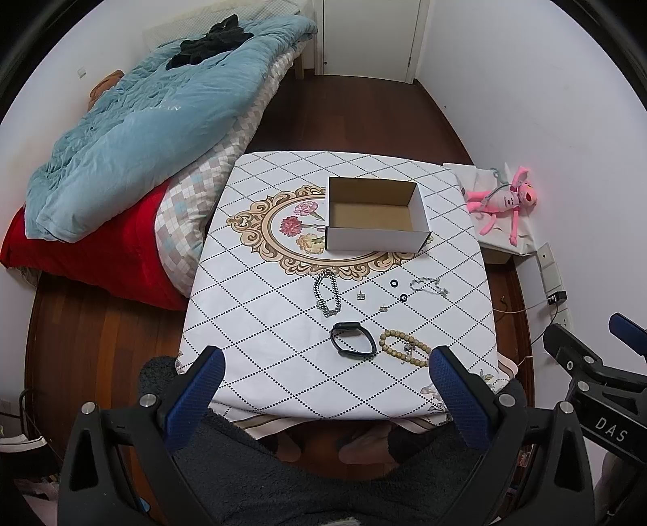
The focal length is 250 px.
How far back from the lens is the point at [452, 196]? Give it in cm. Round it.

51 cm.

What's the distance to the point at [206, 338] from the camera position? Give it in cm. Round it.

37 cm.

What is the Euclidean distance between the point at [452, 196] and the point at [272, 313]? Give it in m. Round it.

0.47 m.

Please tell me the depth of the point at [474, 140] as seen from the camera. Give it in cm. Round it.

105 cm.

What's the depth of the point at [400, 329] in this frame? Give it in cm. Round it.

38 cm.

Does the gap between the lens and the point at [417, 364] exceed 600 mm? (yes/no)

No.

